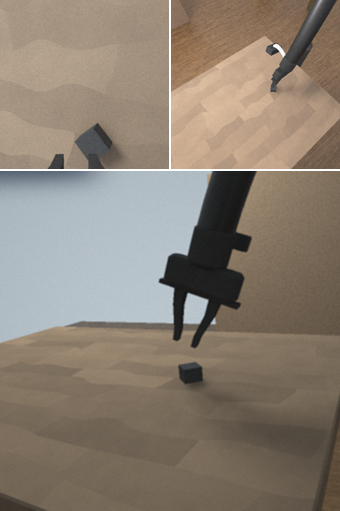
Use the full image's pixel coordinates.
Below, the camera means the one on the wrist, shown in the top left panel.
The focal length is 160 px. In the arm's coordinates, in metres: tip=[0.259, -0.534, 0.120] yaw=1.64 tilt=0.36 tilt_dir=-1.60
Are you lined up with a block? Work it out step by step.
Block: at (94, 142)
Where the gripper would land: (87, 144)
Offset right in the image ≈ 0.007 m
Offset up in the image ≈ 0.005 m
Image right, in the arm's axes = (cos(yaw), sin(yaw)) = (cos(1.64), sin(1.64)) = (-0.069, 0.998)
Image up, in the arm's axes = (-sin(yaw), cos(yaw)) = (-0.998, -0.069)
Move = offset right × image right + offset up × image up = 0.007 × (-0.069, 0.998) + 0.005 × (-0.998, -0.069) = (-0.005, 0.007) m
New position = tip + move = (0.259, -0.534) + (-0.005, 0.007) = (0.254, -0.527) m
Distance to move = √((-0.005)² + 0.007²) = 0.009 m
Lined up (within 0.02 m)? 0.009 < 0.02, so yes
